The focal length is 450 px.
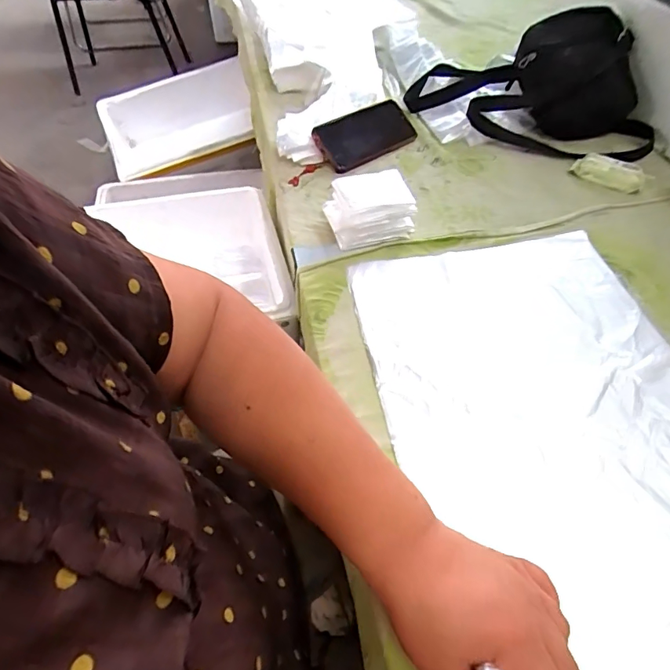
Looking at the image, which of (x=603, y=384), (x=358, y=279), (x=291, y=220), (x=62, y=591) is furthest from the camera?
(x=291, y=220)

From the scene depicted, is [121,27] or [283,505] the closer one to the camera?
[283,505]

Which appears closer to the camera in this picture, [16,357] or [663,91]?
[16,357]

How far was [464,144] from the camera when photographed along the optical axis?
28.35 inches

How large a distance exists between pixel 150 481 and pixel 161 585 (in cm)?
4.4

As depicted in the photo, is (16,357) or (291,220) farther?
(291,220)

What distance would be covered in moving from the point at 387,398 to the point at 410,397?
21mm

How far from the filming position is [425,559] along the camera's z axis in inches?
10.79

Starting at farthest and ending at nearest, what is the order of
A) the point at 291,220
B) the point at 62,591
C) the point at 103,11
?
the point at 103,11 > the point at 291,220 > the point at 62,591

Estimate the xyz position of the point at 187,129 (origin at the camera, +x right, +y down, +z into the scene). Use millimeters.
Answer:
(-522, -731, 1611)

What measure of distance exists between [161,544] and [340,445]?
12.7cm

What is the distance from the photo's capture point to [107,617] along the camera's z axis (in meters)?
0.174

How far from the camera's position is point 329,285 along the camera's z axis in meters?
0.529

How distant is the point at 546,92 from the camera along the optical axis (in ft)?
2.339

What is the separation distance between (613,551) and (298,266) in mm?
418

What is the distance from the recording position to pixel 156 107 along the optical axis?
1.595 metres

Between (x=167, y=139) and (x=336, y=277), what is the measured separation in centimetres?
144.6

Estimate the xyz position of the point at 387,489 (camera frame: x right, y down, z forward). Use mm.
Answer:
(34, 99, 291)

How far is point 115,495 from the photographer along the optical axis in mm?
190

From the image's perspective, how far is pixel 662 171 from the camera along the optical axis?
0.645 meters

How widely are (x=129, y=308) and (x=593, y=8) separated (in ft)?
2.472

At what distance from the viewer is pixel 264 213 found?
2.344 ft

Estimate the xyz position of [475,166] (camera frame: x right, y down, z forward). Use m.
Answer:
(0.211, -0.253, 0.683)
